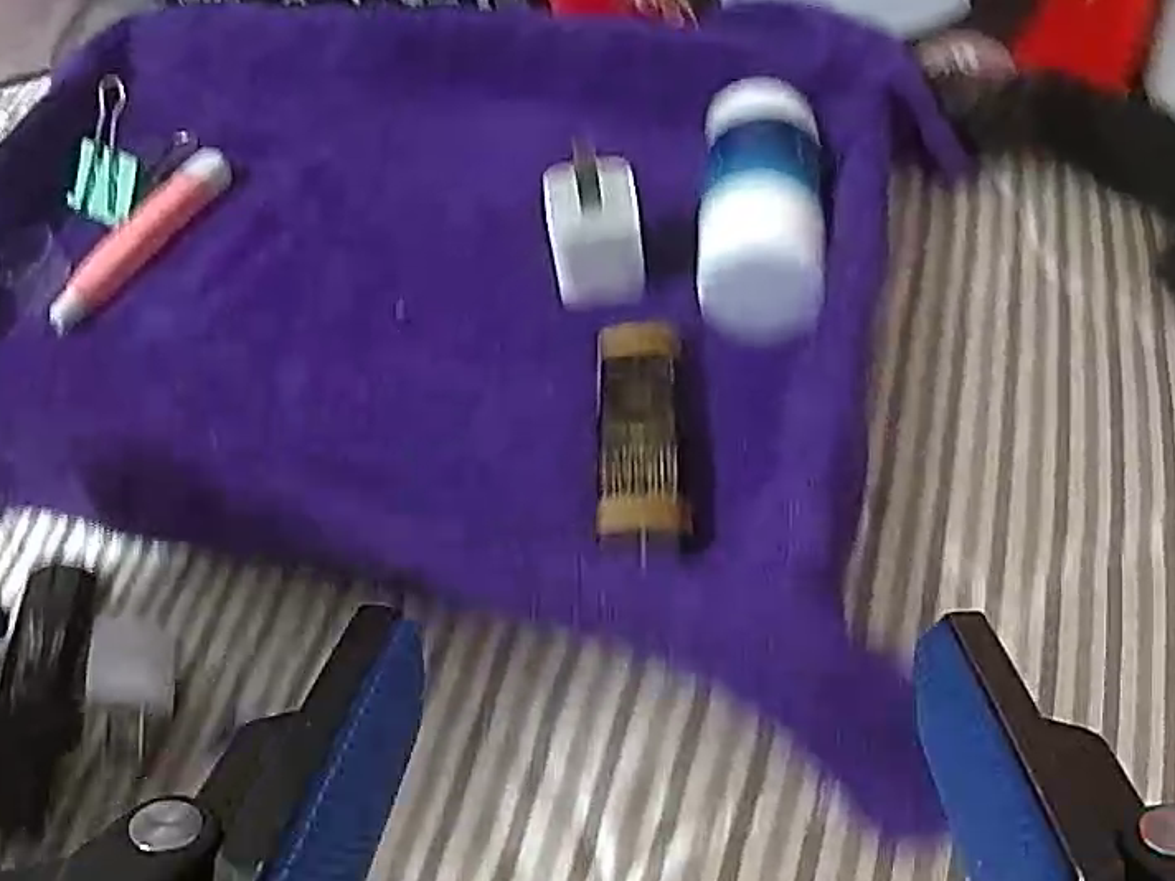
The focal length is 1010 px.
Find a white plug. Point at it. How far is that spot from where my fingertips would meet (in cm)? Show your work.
Where the fingertips would meet: at (678, 647), depth ≈ 12.9 cm
White plug: at (588, 197), depth ≈ 28.4 cm
Ahead = object depth - fingertip depth = 28.4 - 12.9 = 15.5 cm
Right of the fingertips ≈ -2.4 cm
Down from the fingertips ≈ -8.5 cm
Total distance = √(ahead² + right² + down²) = √(15.5² + (-2.4)² + (-8.5)²) = 17.8 cm
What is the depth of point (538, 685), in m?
0.227
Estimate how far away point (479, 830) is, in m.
0.205
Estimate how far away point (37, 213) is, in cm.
34.0
